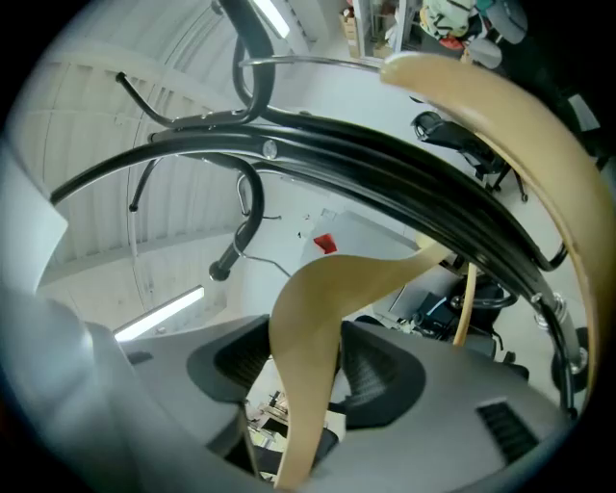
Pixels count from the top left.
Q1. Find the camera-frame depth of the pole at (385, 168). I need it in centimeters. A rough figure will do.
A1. 8cm.

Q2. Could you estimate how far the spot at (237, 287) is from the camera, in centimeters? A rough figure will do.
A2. 239cm.

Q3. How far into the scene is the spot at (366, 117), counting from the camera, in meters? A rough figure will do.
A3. 1.15m.

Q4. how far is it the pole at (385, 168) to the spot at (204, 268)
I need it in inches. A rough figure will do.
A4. 99in.

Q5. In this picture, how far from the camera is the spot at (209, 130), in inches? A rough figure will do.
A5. 4in.

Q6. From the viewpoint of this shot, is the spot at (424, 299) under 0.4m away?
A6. No.

